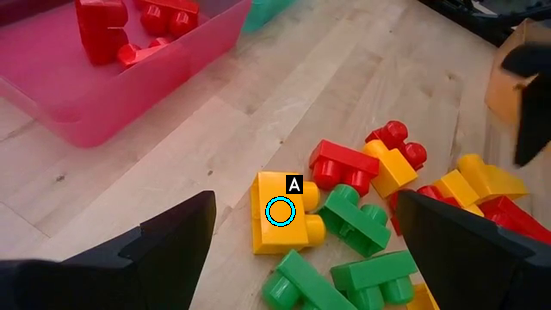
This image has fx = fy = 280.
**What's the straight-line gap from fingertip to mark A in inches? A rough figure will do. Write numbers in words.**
five inches

